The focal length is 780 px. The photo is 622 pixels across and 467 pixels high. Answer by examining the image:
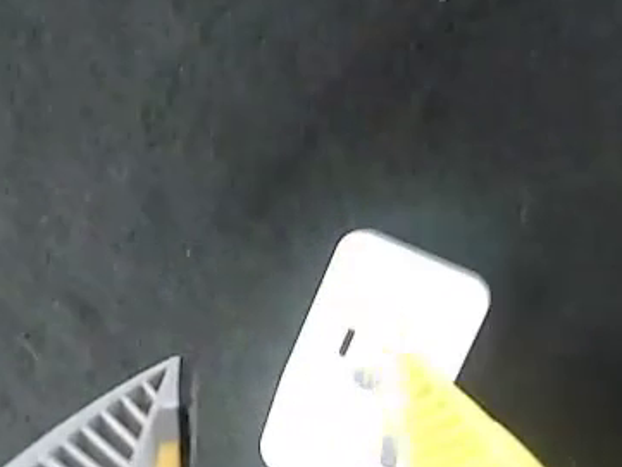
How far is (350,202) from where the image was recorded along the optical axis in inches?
6.95

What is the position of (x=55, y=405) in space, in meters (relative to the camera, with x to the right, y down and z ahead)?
(-0.061, 0.042, 0.184)

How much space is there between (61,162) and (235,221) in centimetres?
4.6

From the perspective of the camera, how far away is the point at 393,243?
17.2 centimetres

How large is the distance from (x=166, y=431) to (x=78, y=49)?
0.111m

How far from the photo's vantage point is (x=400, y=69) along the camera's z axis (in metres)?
0.177

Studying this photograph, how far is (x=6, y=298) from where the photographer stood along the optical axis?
187 mm

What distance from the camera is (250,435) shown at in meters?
0.177

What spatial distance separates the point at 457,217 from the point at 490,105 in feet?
0.081

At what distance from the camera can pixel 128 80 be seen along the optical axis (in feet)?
0.606

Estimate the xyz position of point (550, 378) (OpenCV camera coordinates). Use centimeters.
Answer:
(5.0, 3.0, 16.9)

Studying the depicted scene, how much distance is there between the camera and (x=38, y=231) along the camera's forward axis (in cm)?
18.6

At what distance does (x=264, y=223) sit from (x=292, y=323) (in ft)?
0.077

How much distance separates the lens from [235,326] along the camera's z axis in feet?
0.586
